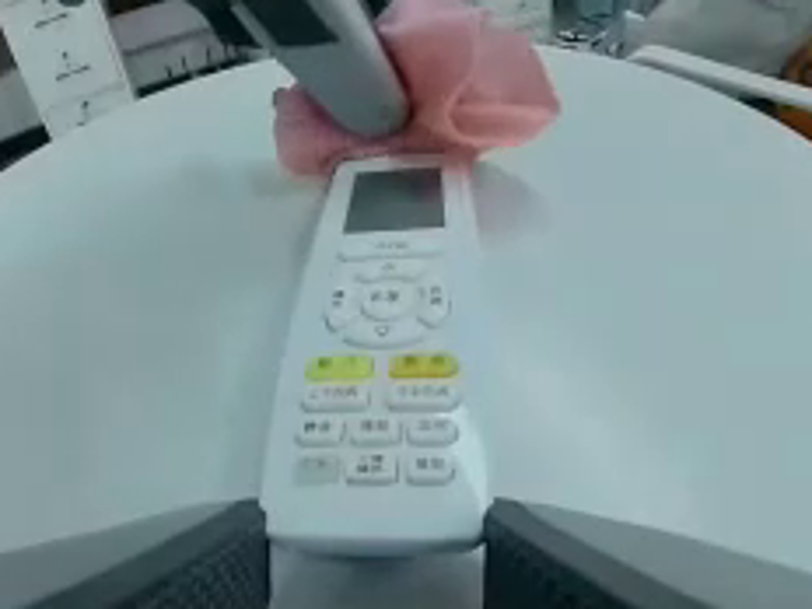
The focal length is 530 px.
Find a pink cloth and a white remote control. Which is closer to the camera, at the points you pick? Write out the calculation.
Pink cloth: pixel (477, 89), depth ~ 18.3 cm
White remote control: pixel (376, 467), depth ~ 10.7 cm
Comparison: 10.7 < 18.3
Closer to the camera: white remote control
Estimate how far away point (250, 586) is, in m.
0.096
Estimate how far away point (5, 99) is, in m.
1.926
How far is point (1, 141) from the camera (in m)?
1.996
